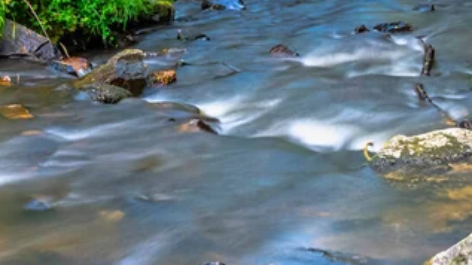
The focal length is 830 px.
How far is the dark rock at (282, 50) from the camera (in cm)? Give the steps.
Endpoints: (268, 52), (299, 54)
True span ≈ 31.9 cm
Span in pixels = sqrt((299 - 268)^2 + (54 - 52)^2) = 31 px
Depth = focal length * true span / span in pixels = 830 * 31.9 / 31 = 854.1 cm
